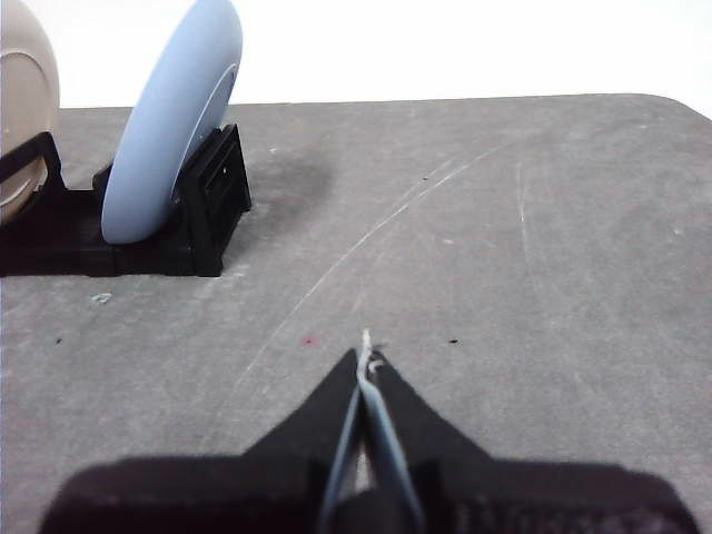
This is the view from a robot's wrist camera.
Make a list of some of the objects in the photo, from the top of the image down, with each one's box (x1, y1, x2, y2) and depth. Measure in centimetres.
- light blue plate: [101, 0, 243, 244], 29.2 cm
- beige plate: [0, 0, 59, 225], 37.5 cm

